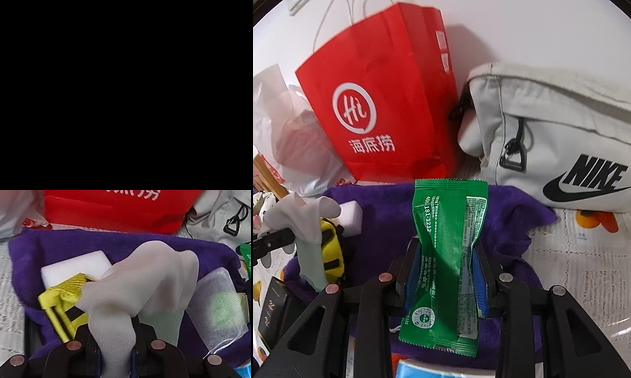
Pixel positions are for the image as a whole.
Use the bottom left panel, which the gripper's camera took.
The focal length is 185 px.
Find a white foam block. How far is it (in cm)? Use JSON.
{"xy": [75, 269], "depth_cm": 20.2}
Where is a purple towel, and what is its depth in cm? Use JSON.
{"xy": [63, 246], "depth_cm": 22.9}
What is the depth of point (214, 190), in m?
0.273
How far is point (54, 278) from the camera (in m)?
0.188
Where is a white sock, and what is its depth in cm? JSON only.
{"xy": [141, 288], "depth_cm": 9.3}
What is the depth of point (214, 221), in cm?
29.6
